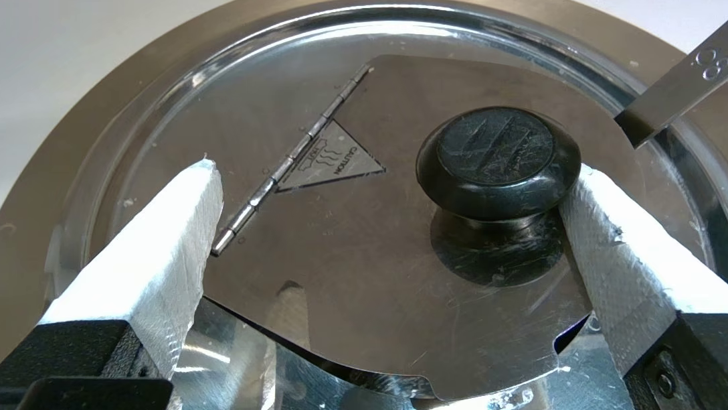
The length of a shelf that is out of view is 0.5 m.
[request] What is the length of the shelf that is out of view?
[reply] The shelf is 0.5 m long.
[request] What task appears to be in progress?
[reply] Possibly opening a hinged metal lid
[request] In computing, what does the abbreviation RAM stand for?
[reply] Random-access memory
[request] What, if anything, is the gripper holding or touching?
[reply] The gripper does not appear to be grasping anything, although its right finger is beside or against a black knob.
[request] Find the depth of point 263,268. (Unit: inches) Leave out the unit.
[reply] 5.9
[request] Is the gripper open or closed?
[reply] Open
